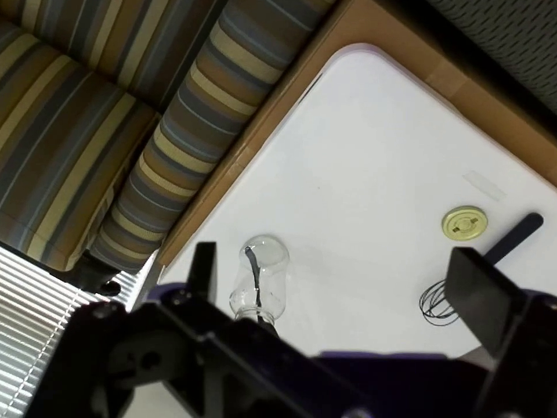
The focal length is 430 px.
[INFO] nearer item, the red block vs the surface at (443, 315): Red block not found.
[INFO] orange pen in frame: False.
[INFO] pixel of the lid: (465, 223)
[INFO] Distance (the surface at (266, 292), the surface at (163, 251)): 11.5 in.
[INFO] the surface at (167, 337) → the surface at (132, 146) length: 31.4 in.
